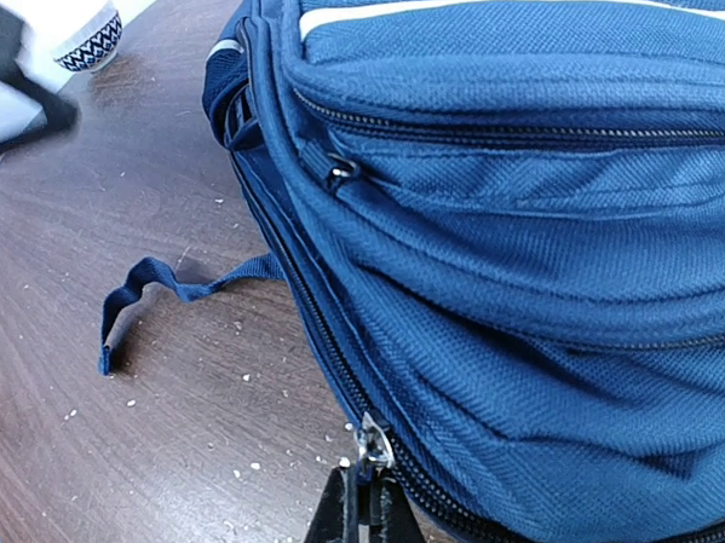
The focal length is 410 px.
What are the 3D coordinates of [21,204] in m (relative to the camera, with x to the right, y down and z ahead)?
(-0.372, -0.071, 0.336)

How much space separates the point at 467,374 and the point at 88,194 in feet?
1.11

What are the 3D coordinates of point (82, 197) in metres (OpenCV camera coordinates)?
(-0.244, -0.064, 0.298)

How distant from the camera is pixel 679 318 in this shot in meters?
0.09

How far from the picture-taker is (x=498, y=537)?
10.2 centimetres

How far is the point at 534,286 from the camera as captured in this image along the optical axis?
0.10 meters

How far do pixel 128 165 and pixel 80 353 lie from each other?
16.6cm

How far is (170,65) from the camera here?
38.4 cm

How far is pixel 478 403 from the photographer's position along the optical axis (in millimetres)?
108

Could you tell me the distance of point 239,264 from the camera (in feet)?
0.71

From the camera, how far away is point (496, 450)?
4.13 inches

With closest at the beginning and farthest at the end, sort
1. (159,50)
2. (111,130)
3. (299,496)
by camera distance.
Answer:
(299,496) → (111,130) → (159,50)

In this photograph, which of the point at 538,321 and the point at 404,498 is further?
the point at 538,321

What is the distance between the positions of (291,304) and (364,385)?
0.08 m

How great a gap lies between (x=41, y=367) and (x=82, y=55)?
1.411ft

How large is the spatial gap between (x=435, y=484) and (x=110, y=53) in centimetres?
62.3

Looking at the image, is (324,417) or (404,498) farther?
(324,417)

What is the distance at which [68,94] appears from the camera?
18.06 inches

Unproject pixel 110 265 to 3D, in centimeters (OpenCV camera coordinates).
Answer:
(-17.1, -0.4, 24.4)

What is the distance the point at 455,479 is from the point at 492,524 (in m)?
0.02

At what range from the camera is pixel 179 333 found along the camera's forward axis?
8.03 inches

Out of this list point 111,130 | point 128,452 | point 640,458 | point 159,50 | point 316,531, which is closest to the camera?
point 316,531

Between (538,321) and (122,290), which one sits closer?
(538,321)
